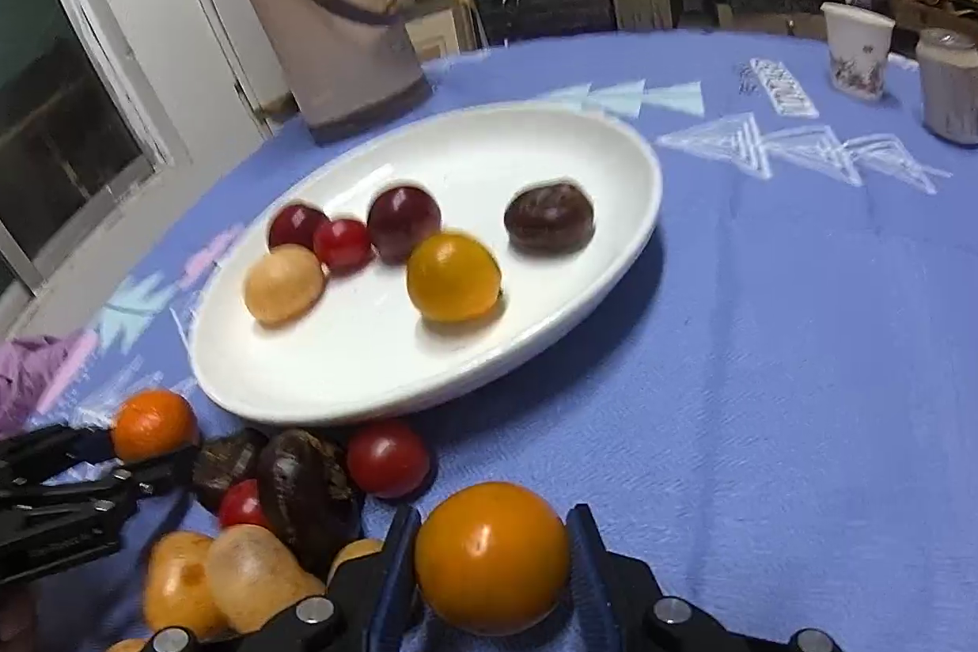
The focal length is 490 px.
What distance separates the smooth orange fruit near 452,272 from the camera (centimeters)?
18.0 cm

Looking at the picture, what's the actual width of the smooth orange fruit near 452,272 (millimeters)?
37 mm

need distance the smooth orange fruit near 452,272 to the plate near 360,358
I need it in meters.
0.061 m

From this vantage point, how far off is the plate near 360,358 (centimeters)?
21.0 cm

